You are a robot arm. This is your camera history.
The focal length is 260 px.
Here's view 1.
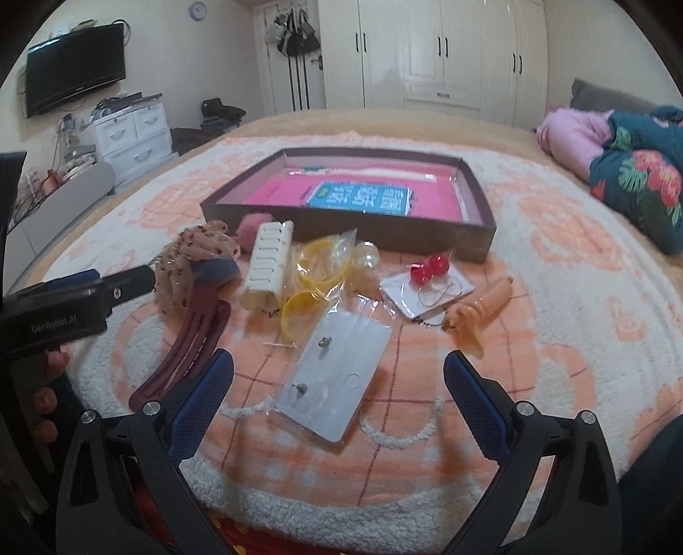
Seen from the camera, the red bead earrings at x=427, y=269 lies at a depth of 0.181 meters.
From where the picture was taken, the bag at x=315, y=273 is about 0.170 meters away.
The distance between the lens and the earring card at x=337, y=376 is 0.121 meters.
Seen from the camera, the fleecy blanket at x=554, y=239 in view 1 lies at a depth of 0.235 meters.
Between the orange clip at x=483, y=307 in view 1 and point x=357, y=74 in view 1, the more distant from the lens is point x=357, y=74 in view 1.
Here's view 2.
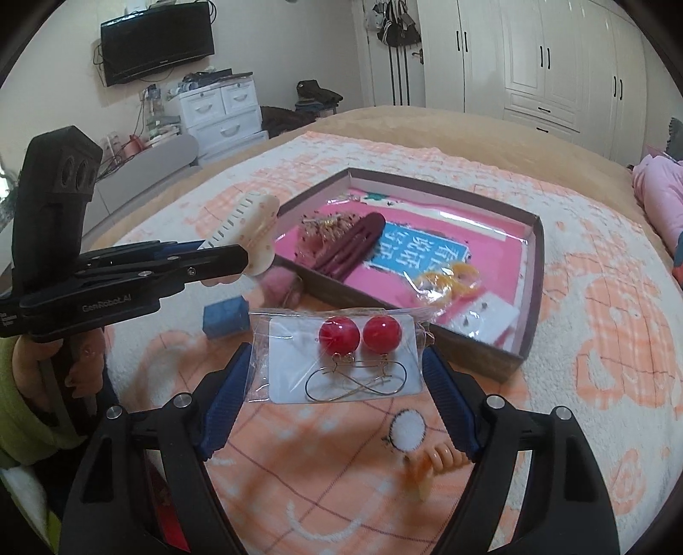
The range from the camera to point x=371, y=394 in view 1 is 0.129 meters.
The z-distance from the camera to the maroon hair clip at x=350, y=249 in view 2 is 0.274 meters.
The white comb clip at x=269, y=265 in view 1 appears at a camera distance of 0.169 meters.
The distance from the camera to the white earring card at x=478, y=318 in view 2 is 0.196 meters.
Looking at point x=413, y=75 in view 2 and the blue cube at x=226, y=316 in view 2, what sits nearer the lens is the blue cube at x=226, y=316 in view 2.
